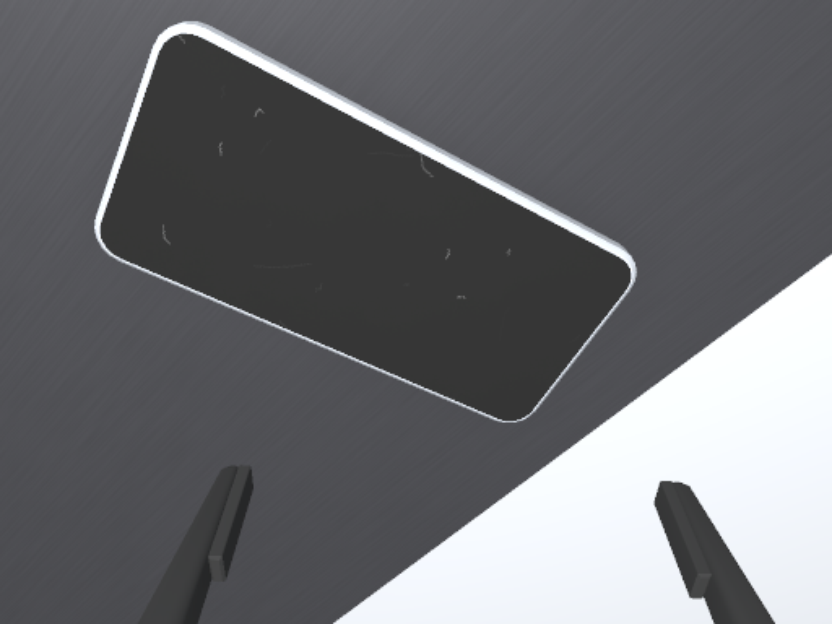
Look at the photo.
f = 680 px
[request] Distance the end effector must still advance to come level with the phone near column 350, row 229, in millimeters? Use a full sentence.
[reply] The approach-axis offset between the TCP and the phone near column 350, row 229 is 75 millimeters.
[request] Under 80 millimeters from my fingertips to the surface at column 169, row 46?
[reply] no
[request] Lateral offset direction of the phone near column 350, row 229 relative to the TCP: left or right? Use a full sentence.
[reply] Relative to my fingers, the phone near column 350, row 229 is on my left.
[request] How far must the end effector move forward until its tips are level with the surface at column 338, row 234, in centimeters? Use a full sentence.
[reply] The axial distance from the jaws to the surface at column 338, row 234 is 7.5 centimeters.
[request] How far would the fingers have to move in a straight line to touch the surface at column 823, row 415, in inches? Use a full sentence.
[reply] Measured at the fingertips, my distance to the surface at column 823, row 415 is 6.8 inches.
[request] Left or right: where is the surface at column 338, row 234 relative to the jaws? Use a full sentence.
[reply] The surface at column 338, row 234 lies to the gripper's left.
